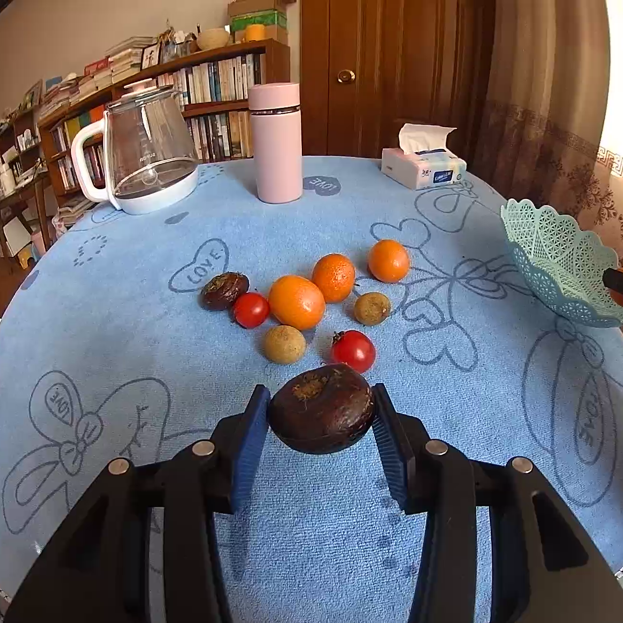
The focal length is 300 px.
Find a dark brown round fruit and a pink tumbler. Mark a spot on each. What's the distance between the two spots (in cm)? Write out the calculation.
Dark brown round fruit: pixel (321, 409), depth ≈ 9.7 cm
Pink tumbler: pixel (275, 144), depth ≈ 31.7 cm
Difference across the image ≈ 24.9 cm
Depth difference = 31.7 - 9.7 = 22.0 cm
Distance = √(difference across the image² + depth difference²) = √(24.9² + 22.0²) = 33.2 cm
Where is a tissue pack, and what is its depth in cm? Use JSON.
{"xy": [423, 168], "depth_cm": 39.4}
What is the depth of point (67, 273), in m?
0.262
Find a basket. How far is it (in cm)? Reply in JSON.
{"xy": [557, 261], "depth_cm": 30.1}
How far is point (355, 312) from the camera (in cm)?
22.3
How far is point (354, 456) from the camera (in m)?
0.158
